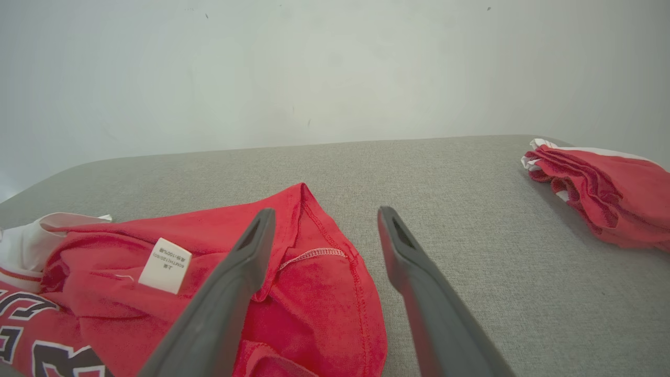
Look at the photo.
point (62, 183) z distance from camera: 44.0 cm
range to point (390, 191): 30.1 cm
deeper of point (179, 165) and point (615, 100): point (615, 100)
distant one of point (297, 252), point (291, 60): point (291, 60)
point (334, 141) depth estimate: 64.5 cm
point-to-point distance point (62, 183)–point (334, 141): 55.1 cm
